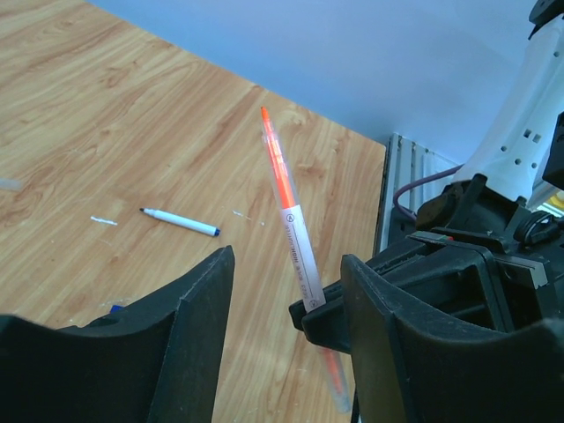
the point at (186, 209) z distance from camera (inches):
15.4
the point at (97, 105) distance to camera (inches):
17.5
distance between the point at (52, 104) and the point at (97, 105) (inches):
1.9
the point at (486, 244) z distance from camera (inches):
6.2
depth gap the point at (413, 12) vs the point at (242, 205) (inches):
3.9
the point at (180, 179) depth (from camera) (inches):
16.3
